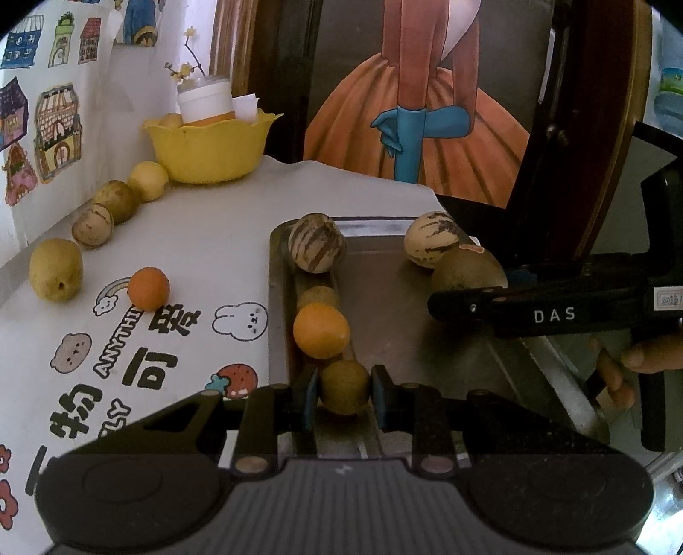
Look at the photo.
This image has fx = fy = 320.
- Measure the metal tray seen at (383, 290) to the small orange seen at (321, 328), straight line.
- 4 inches
- i wonder if the small orange seen at (321, 328) is wider than 2.2 inches
Reply YES or NO.
- NO
